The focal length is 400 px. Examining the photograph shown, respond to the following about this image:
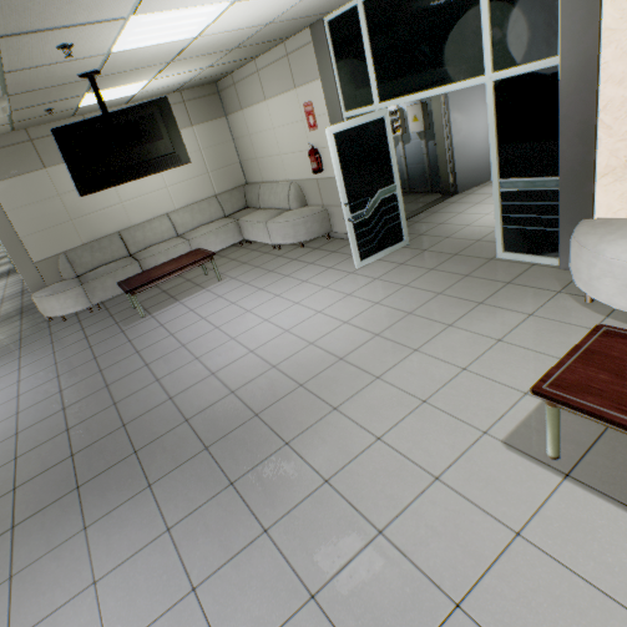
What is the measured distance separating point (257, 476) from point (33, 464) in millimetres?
2369

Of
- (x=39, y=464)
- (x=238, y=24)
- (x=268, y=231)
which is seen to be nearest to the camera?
(x=39, y=464)

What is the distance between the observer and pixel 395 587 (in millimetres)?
2110

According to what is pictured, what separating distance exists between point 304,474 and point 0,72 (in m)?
4.40

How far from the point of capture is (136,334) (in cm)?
576

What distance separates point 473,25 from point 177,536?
5253 mm

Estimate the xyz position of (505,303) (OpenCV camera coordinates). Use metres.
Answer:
(1.91, -0.11, 4.16)

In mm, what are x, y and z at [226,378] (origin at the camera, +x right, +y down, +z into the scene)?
(-929, 676, 4159)

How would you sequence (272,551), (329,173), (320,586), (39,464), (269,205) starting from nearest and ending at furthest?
(320,586) → (272,551) → (39,464) → (329,173) → (269,205)

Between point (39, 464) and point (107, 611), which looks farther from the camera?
point (39, 464)

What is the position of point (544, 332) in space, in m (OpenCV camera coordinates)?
(1.98, 0.15, 3.62)

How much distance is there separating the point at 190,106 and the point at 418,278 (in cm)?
627

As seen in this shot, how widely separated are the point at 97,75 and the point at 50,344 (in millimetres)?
4181

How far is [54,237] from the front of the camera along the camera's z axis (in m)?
7.19

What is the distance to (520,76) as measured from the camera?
13.0 ft

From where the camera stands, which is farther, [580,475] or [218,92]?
[218,92]

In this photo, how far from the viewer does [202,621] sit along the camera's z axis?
2151 millimetres

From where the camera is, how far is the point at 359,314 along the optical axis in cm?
467

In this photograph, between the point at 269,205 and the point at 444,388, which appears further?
the point at 269,205

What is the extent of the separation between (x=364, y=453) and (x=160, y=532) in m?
1.50

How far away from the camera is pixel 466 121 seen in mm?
7396

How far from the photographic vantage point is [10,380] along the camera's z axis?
5.41 metres

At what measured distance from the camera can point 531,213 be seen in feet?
14.9
